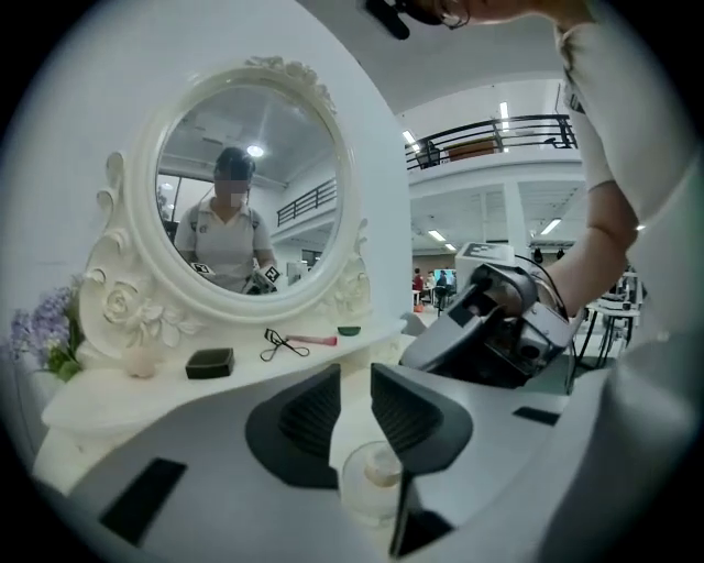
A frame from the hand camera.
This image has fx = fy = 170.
**Question:** If I'm looking through this camera, how far away is the surface at (430, 176)? Give it in inches. Leave out the unit.
**Answer:** 89.8

**Question:** Tell me which of the surface at (358, 420) and the surface at (442, 203) sits nearer to the lens.
**Answer:** surface at (358, 420)

**Question:** Quick one: depth of the surface at (274, 308)? Give it in inches. Leave out the unit.
**Answer:** 11.4

**Question:** How far is the surface at (373, 142) from me, looking through this camera? Give it in inches. Leave out the unit.
**Answer:** 22.5

